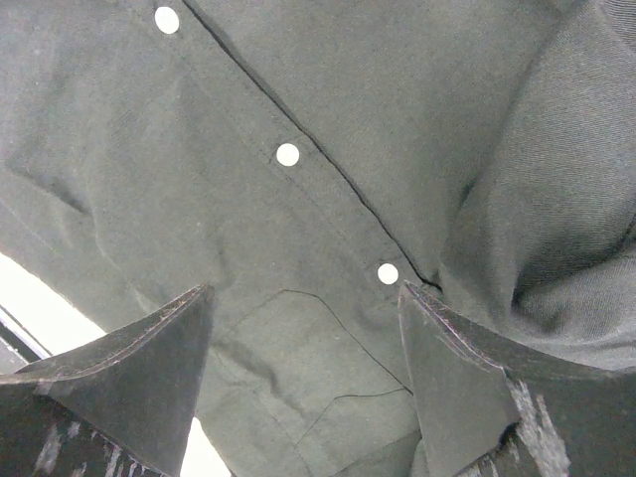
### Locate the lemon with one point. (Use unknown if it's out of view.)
unknown

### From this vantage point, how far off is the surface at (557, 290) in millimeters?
123 mm.

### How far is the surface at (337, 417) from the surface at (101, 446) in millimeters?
234 mm.

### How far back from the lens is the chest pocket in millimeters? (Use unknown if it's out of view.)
262 mm.

